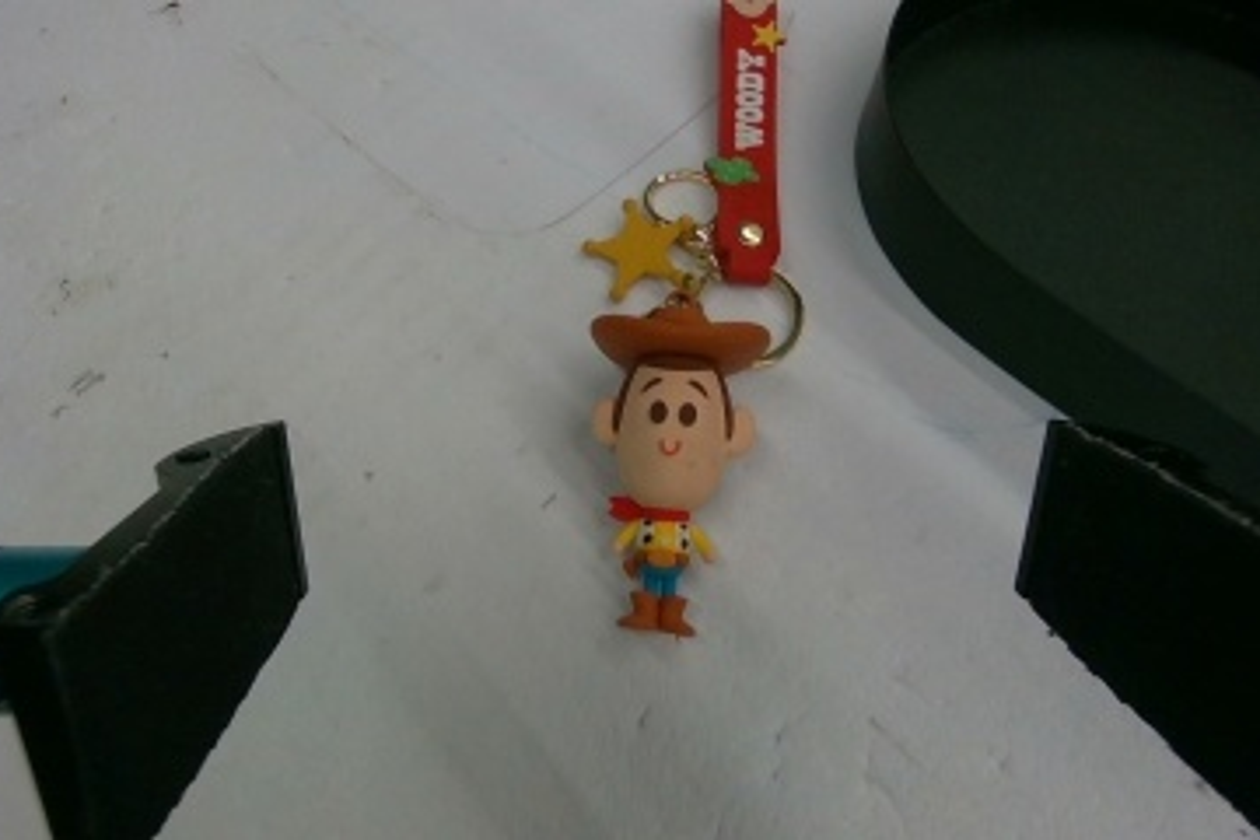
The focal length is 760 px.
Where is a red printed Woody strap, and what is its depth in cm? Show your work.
Pixel: (743, 166)
Opposite edges: (719, 142), (775, 143)
Apparent size = √((775 − 719)² + (143 − 142)²) = 56 px
Actual size ≈ 1.6 cm
Depth = focal length × actual size / apparent size = 760 × 1.6 / 56 = 21.7 cm
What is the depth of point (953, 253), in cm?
18.0
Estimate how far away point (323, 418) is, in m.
0.19
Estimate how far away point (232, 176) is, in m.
0.23
